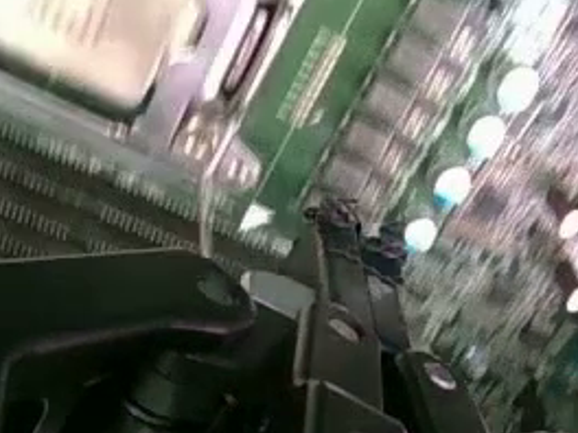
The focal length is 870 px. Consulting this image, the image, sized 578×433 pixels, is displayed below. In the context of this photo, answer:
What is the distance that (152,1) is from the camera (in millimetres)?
187

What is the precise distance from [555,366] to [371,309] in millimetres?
123

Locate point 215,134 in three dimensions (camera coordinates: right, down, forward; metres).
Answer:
(-0.017, -0.018, 0.204)

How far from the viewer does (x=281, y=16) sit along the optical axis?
0.628 feet

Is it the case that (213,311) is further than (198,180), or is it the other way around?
(198,180)

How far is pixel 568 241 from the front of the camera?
0.218 metres

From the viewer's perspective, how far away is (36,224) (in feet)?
0.718

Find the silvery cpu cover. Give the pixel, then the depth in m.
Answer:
(244,42), 0.193 m

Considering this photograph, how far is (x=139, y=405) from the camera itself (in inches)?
4.12

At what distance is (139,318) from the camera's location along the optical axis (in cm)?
9.8

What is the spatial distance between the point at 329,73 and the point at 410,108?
0.065 ft

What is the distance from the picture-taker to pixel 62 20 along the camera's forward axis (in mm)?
189

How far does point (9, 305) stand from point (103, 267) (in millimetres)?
17

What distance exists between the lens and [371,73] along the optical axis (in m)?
0.200

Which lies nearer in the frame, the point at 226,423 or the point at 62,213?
the point at 226,423

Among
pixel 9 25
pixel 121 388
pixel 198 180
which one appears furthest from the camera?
pixel 198 180

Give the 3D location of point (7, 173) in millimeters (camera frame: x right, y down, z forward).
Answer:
(-68, -10, 213)

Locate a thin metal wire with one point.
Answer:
(206, 208)

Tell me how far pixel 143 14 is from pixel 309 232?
0.216ft
